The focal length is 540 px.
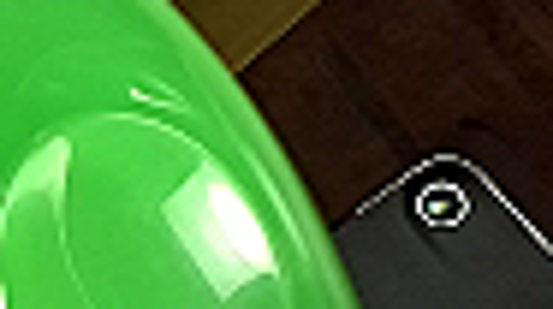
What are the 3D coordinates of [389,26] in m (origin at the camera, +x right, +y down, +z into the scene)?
(0.183, -0.209, 0.921)

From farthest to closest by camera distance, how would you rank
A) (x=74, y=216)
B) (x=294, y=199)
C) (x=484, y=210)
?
(x=484, y=210)
(x=74, y=216)
(x=294, y=199)

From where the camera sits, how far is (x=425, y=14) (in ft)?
2.937

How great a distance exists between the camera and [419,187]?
64.3 centimetres

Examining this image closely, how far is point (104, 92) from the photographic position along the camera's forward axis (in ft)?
0.541

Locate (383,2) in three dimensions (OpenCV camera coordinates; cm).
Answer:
(17.3, -24.7, 92.1)

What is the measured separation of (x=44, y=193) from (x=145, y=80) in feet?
0.198

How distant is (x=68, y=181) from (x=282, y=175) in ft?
0.347

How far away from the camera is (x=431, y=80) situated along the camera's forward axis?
35.51 inches

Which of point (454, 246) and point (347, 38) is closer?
point (454, 246)

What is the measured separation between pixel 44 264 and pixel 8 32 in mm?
78

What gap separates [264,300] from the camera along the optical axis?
0.157 meters

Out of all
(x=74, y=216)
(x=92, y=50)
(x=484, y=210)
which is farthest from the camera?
(x=484, y=210)

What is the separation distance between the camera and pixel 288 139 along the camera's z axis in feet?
3.384

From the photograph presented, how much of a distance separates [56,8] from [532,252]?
0.569m

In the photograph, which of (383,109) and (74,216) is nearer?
(74,216)

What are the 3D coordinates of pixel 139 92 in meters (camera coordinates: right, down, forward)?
(-0.041, -0.019, 0.160)

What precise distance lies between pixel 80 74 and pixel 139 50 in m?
0.031

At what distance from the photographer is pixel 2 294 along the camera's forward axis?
180 millimetres

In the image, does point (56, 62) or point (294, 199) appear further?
point (56, 62)

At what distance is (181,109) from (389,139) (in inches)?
32.16

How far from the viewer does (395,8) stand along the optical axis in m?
0.913

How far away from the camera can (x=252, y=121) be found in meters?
0.100
